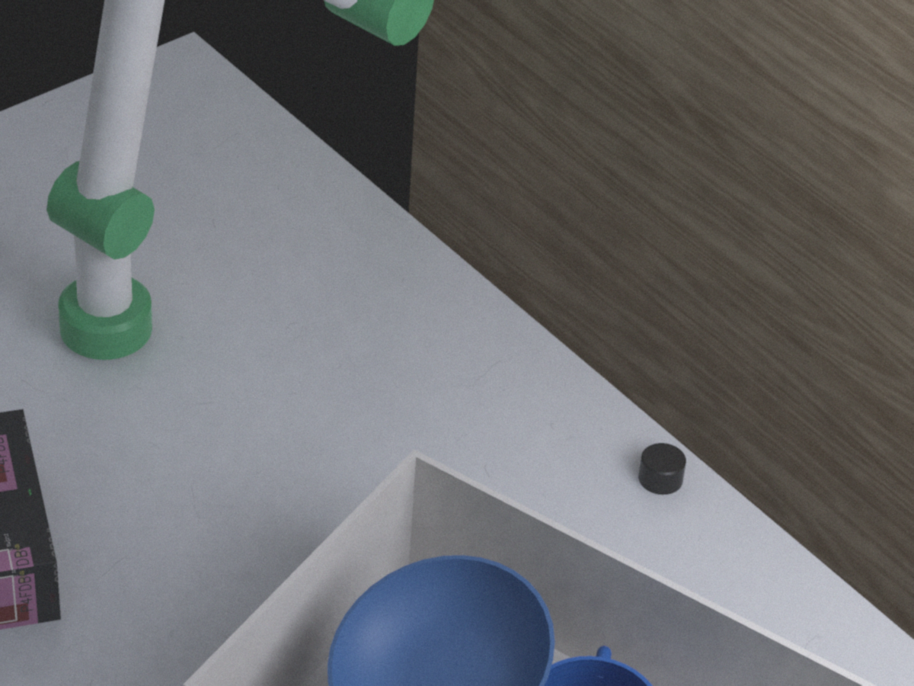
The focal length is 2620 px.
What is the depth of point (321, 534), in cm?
191.8
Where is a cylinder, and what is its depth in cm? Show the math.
Position in the image: (662, 469)
Opposite edges: (657, 494), (666, 443)
Apparent size = sqrt((666 - 657)^2 + (494 - 443)^2) = 52 px
Actual size ≈ 3.9 cm
Depth = focal length * actual size / apparent size = 2620 * 3.9 / 52 = 196.5 cm
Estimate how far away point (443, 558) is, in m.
1.732
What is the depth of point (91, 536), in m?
1.905
